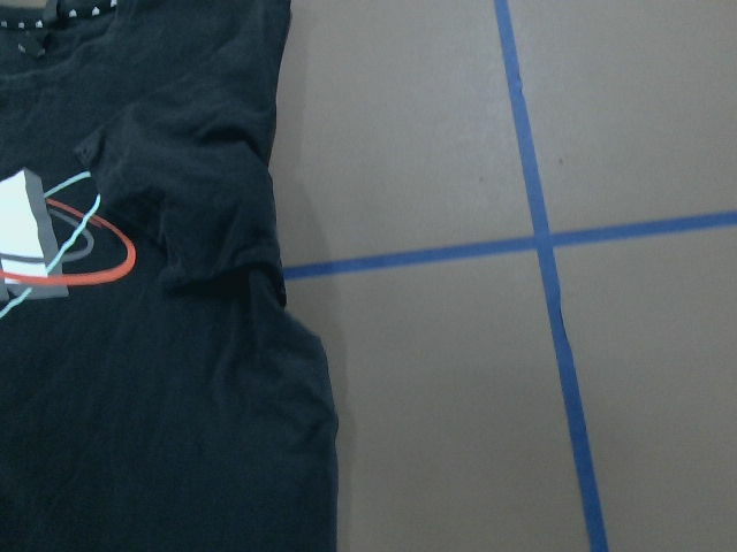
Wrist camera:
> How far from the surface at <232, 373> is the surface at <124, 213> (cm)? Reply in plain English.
The segment joining the surface at <124, 213> and the surface at <232, 373> has a length of 14.4 centimetres.
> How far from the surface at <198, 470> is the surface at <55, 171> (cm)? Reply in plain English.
The segment joining the surface at <55, 171> and the surface at <198, 470> has a length of 27.4 centimetres.
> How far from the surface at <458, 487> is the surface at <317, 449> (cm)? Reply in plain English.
The segment joining the surface at <317, 449> and the surface at <458, 487> has a length of 8.8 centimetres.
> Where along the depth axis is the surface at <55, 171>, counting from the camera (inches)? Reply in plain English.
The surface at <55, 171> has a depth from the camera of 17.1 inches.
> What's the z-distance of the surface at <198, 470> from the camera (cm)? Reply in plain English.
Looking through the camera, the surface at <198, 470> is about 33.8 centimetres away.
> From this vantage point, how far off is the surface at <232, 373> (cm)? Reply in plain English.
The camera sees the surface at <232, 373> at a depth of 35.2 centimetres.
